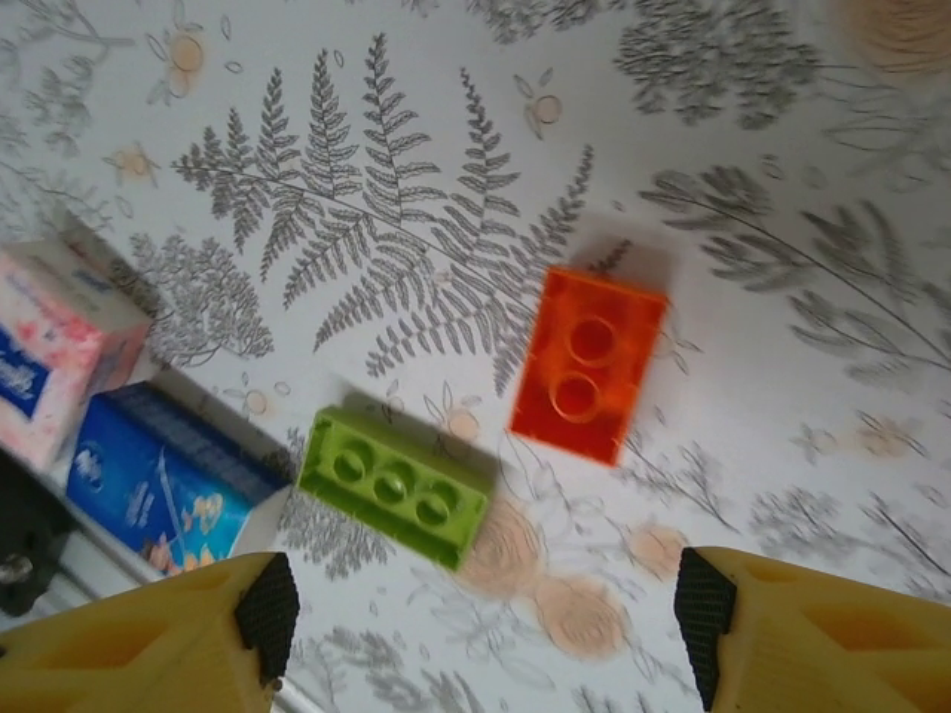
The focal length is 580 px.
Scanning the photo from the right edge inward, does the pink packet at (52,349) show up earlier than the orange brick at (587,364)?
No.
Which direction, right or left, must x grow across the image so that the orange brick at (587,364) gets a larger x than the blue packet at (165,476)?
Right.
Compared with panning right, does panning the camera left carry less or more chance of the pink packet at (52,349) blocking the middle of the view?
More.
Suppose the blue packet at (165,476) is pushed on its right side, camera view. Does it slide toward the lime green brick at (394,487)?
No.
